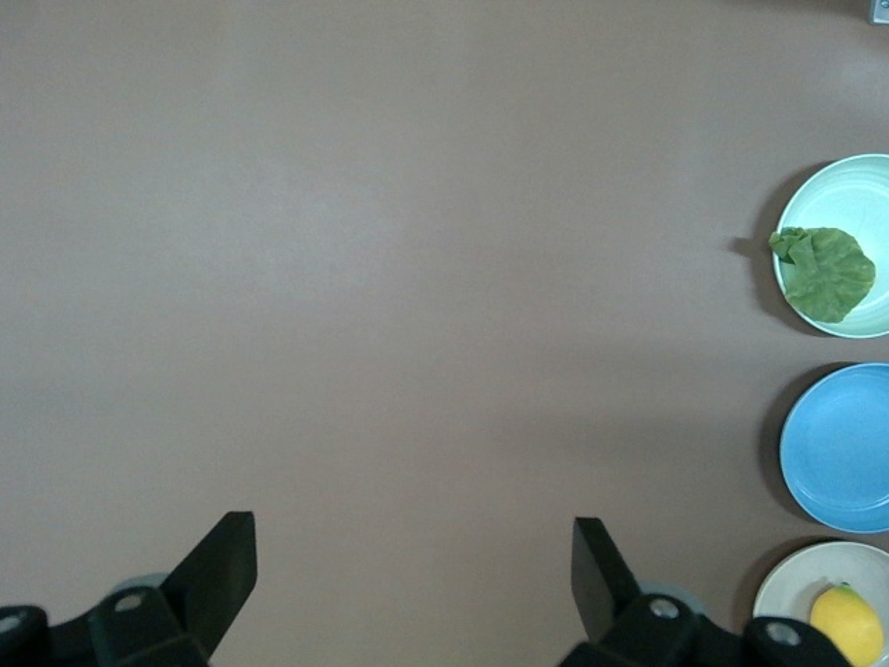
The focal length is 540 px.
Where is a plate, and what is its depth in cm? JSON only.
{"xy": [835, 437], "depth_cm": 61.7}
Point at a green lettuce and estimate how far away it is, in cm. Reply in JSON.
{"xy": [831, 277], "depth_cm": 59.9}
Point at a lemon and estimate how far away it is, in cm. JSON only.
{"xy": [843, 614], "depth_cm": 60.3}
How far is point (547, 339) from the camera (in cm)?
62.1
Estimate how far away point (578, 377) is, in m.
0.625
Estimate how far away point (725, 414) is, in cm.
62.6
